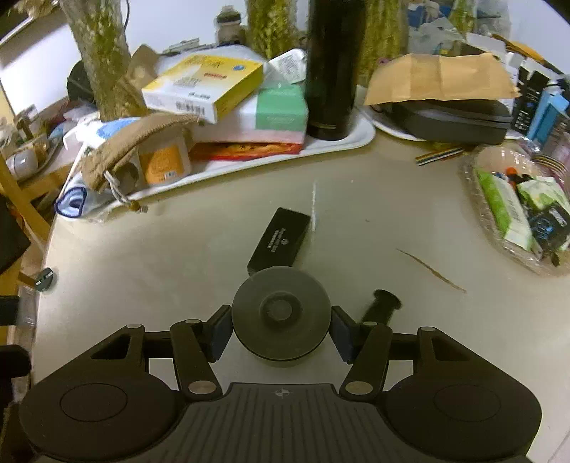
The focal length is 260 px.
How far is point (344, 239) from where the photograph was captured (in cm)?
23.8

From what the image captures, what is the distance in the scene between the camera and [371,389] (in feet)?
0.18

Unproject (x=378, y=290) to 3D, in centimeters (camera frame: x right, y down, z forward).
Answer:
(7.2, 3.2, 18.9)

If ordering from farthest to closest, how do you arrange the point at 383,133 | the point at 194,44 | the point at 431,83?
the point at 194,44, the point at 383,133, the point at 431,83

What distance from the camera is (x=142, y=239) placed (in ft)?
0.80

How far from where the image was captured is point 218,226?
0.819ft

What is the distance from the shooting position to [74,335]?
185 mm

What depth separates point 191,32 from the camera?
1.970 ft

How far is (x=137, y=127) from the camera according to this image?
0.22m

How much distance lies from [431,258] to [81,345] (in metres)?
0.34

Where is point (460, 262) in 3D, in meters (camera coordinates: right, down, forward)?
(0.175, 0.015, 0.220)

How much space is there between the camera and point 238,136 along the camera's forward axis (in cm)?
28.5

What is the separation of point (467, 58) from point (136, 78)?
462mm

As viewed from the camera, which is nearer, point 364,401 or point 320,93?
point 364,401

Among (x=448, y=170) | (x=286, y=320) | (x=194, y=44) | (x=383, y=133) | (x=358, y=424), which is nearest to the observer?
(x=358, y=424)

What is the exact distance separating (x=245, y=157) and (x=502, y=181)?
318 millimetres

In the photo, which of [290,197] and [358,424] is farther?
[290,197]

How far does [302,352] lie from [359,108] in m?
0.35

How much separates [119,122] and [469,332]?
0.48m

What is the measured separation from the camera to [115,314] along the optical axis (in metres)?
0.20

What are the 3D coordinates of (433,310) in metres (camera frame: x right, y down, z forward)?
(0.128, 0.053, 0.196)

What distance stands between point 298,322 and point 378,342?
0.06 meters

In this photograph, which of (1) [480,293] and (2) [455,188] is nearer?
(1) [480,293]
